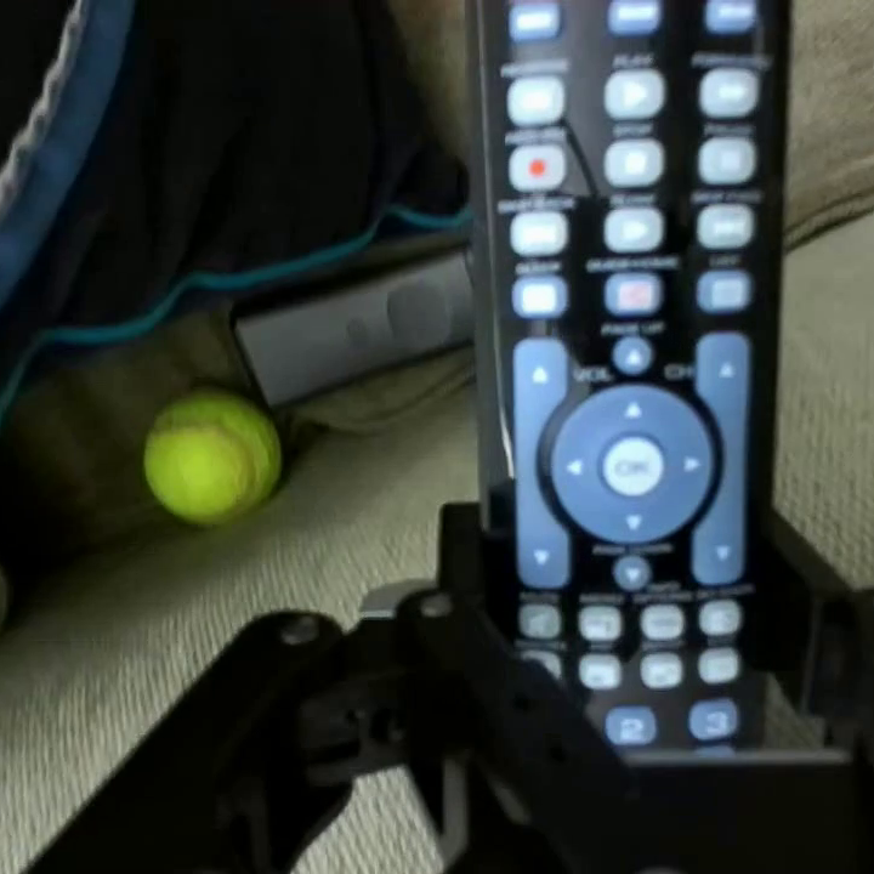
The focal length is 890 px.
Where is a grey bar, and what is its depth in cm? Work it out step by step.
Pixel: (347, 324)
Endpoints: (347, 283), (374, 371)
Apparent size = √((374 − 347)² + (371 − 283)²) = 92 px
Real size ≈ 4.5 cm
Distance from the camera = focal length × real size ÷ apparent size = 890 × 4.5 ÷ 92 = 43.5 cm
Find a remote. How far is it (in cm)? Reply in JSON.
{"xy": [634, 363], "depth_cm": 13.8}
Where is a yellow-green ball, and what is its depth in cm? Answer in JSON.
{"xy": [213, 457], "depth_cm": 40.8}
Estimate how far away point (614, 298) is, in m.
0.137
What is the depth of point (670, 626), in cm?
14.8
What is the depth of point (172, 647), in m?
0.295
